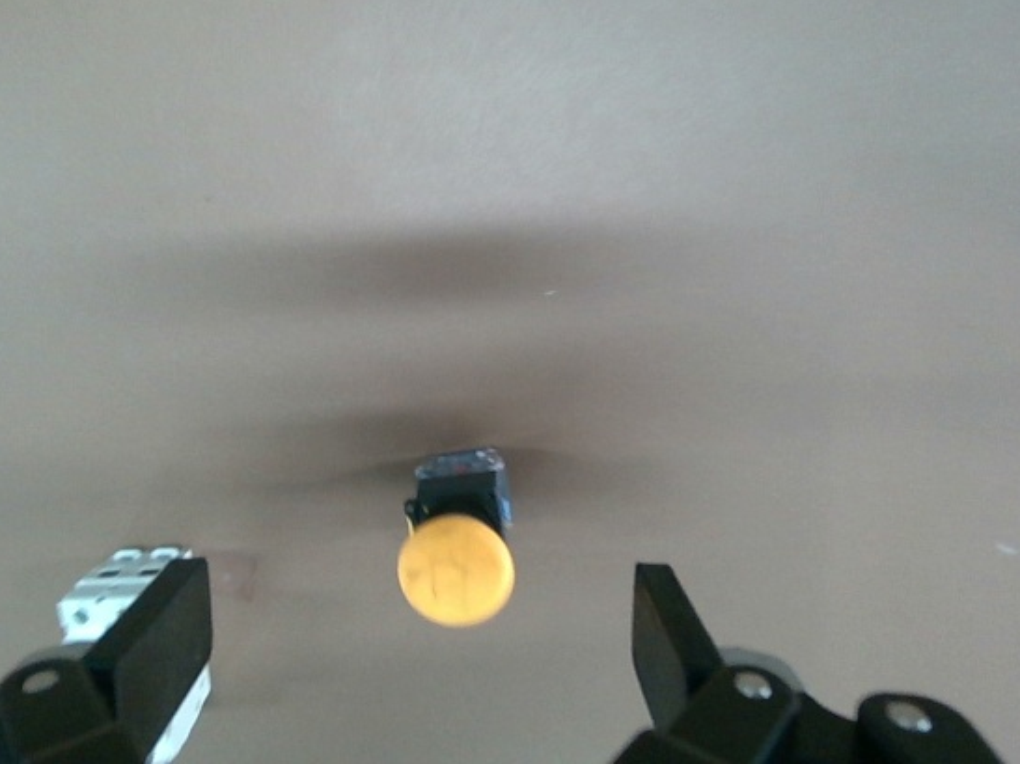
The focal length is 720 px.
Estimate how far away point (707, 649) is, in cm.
11.6
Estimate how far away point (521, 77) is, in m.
0.292
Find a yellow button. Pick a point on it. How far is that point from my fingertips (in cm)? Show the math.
Where the fingertips would meet: pixel (429, 582), depth: about 16.4 cm
Yellow button: pixel (454, 563), depth: about 24.3 cm
Ahead = object depth - fingertip depth = 24.3 - 16.4 = 7.9 cm
Right of the fingertips: about 0.3 cm
Down from the fingertips: about 2.2 cm
Straight-line distance = sqrt(ahead^2 + right^2 + down^2) = sqrt(7.9^2 + 0.3^2 + 2.2^2) = 8.2 cm
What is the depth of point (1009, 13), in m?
0.286
